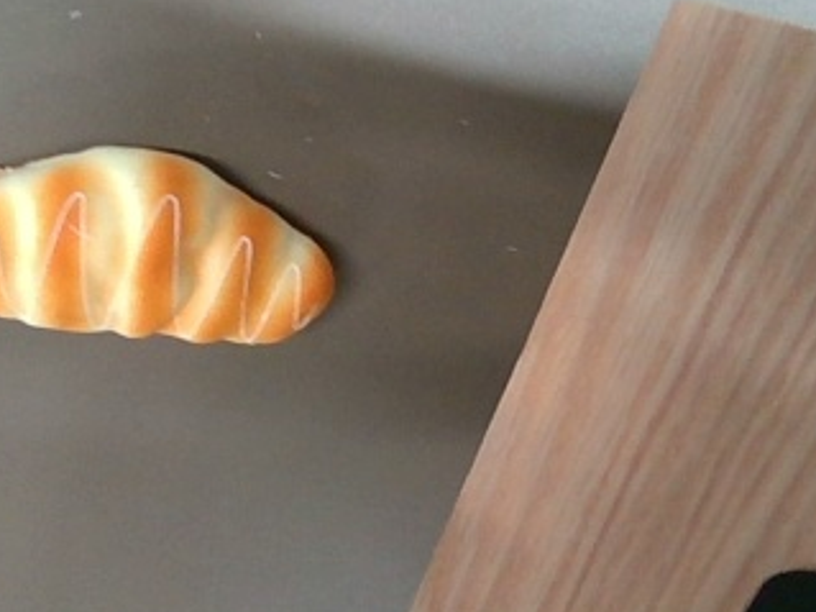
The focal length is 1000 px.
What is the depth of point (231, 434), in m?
0.390
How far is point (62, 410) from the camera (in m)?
0.370
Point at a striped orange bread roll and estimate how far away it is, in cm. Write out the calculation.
Position in the image: (106, 239)
Edge pixels: (119, 330), (136, 149)
Size in the image = √((136 - 119)² + (330 - 149)²) = 182 px
Physical size ≈ 5.8 cm
Depth = focal length · physical size / size in the image = 1000 · 5.8 / 182 = 31.9 cm
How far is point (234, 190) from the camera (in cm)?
32.9
